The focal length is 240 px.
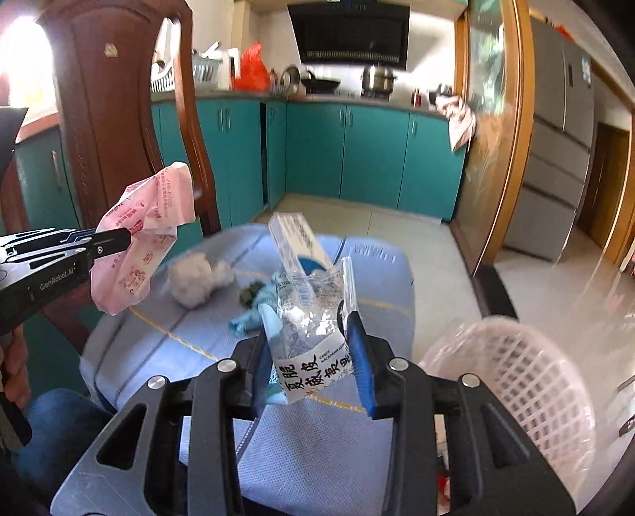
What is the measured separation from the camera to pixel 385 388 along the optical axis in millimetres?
70

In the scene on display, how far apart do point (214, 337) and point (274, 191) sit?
1.44 meters

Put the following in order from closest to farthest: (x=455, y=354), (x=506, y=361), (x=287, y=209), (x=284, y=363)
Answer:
1. (x=284, y=363)
2. (x=455, y=354)
3. (x=506, y=361)
4. (x=287, y=209)

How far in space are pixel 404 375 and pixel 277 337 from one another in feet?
0.19

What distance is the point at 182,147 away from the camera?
0.73 meters

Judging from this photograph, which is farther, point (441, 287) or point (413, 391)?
point (441, 287)

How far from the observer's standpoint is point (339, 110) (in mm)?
1405

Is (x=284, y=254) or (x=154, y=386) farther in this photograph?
(x=284, y=254)

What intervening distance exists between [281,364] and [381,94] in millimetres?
1878

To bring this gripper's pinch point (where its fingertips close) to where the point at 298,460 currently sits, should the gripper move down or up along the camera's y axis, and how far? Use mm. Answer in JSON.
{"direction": "down", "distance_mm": 142}

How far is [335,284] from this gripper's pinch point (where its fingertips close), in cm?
2.5

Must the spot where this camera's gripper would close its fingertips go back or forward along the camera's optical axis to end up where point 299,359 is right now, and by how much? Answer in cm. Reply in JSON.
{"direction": "back", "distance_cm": 2.7}

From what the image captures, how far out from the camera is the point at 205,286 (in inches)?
12.01

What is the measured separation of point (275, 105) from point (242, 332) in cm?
146.4

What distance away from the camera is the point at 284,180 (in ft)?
5.73

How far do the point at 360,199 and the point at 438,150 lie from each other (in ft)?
2.18

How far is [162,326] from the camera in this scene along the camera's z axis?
0.915 feet

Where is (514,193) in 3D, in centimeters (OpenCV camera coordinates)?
(104.9, -34.0, 93.2)

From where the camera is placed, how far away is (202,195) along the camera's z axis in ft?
1.45

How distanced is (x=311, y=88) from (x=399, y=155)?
0.84m

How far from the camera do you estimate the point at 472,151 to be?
1236 mm

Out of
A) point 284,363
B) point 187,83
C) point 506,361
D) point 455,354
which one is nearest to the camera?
point 284,363

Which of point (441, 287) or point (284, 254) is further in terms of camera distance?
point (441, 287)

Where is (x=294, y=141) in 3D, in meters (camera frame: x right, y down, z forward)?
(-0.148, -0.822, 1.595)

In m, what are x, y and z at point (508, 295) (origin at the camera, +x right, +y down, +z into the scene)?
(0.998, 0.197, 0.954)

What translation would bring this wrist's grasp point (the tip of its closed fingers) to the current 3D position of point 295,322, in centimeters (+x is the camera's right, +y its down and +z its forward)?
(-1.0, -0.5, -1.3)

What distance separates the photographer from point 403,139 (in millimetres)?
1385
